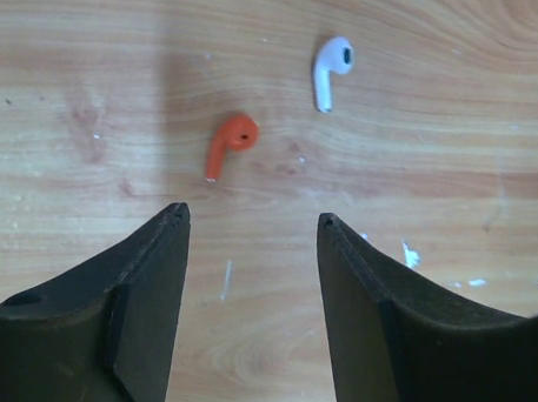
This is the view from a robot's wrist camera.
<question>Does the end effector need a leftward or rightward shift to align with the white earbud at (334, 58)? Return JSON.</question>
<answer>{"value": "right"}</answer>
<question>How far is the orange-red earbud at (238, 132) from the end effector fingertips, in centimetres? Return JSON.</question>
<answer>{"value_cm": 6.0}</answer>
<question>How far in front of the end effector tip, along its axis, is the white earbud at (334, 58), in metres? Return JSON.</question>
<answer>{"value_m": 0.076}</answer>
